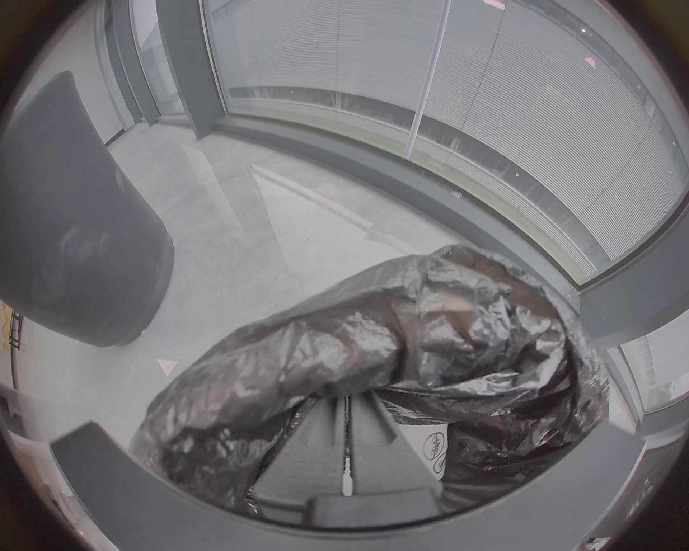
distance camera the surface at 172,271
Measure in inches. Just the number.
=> 11.9
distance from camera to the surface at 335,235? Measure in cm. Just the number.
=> 35.6
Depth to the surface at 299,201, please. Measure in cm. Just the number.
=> 39.3
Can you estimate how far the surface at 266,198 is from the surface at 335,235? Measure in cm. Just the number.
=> 19.9
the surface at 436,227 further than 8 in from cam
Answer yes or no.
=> Yes
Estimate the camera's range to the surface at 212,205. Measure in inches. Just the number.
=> 15.2
